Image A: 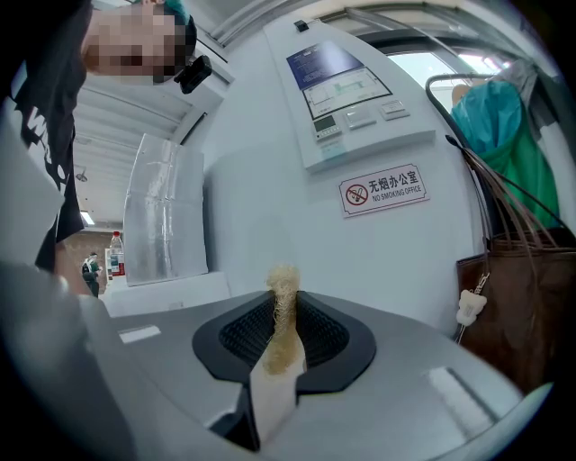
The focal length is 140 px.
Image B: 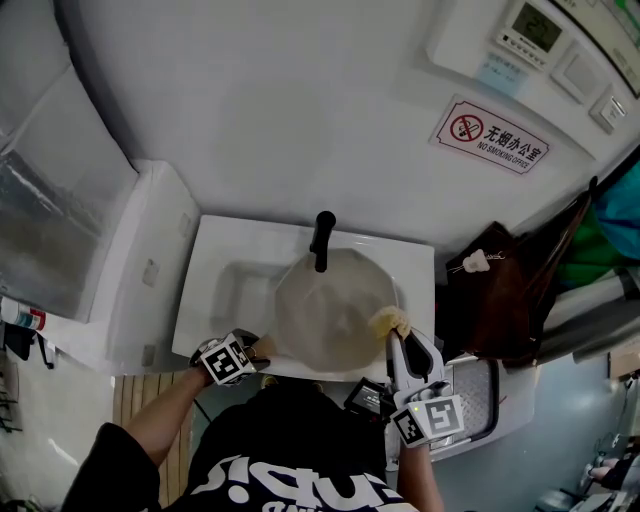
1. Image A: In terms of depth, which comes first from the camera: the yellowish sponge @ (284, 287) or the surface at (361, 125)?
the yellowish sponge @ (284, 287)
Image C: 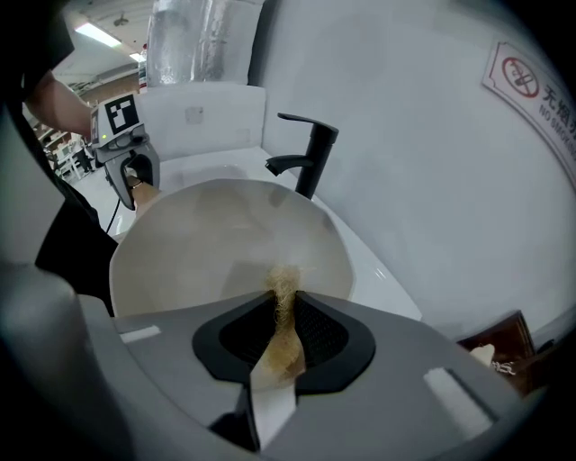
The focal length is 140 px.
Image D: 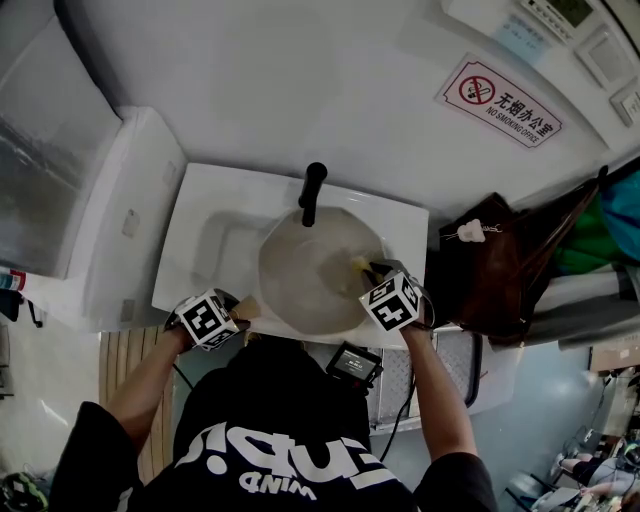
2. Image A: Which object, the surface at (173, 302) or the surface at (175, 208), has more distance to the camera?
the surface at (175, 208)
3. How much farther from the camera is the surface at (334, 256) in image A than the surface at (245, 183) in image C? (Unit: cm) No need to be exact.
13 cm
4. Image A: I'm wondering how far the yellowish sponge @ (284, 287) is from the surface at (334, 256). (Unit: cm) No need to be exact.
33 cm
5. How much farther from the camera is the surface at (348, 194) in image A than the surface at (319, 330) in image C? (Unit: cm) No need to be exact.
32 cm
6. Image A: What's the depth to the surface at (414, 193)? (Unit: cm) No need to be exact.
29 cm
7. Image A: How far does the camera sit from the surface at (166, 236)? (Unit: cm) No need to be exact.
44 cm
